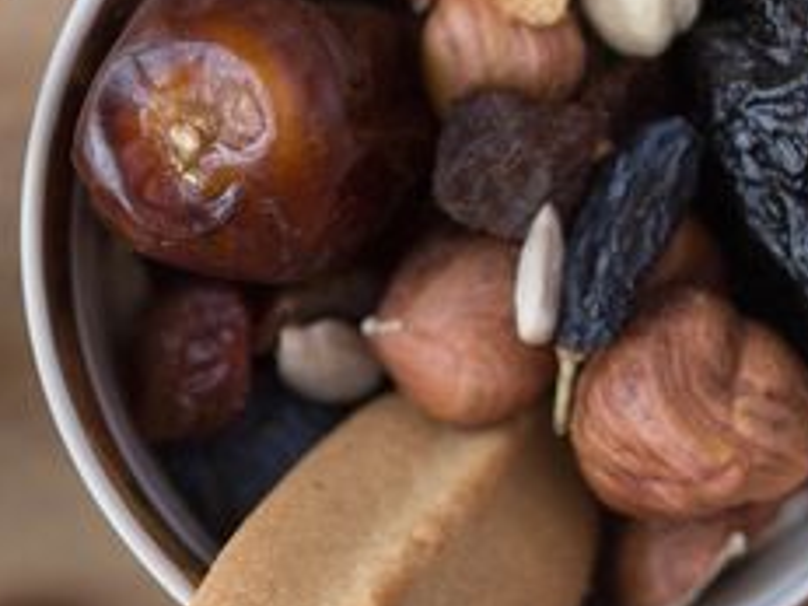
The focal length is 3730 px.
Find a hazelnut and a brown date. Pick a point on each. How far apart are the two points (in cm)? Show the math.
Hazelnut: at (697, 411), depth: about 23.8 cm
Brown date: at (253, 127), depth: about 23.6 cm
Offset across the image: about 3.4 cm
Depth offset = 23.8 - 23.6 = 0.2 cm
Distance = sqrt(offset across the image^2 + depth offset^2) = sqrt(3.4^2 + 0.2^2) = 3.4 cm
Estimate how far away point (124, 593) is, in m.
0.280
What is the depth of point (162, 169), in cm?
23.8
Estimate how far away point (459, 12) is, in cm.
24.4
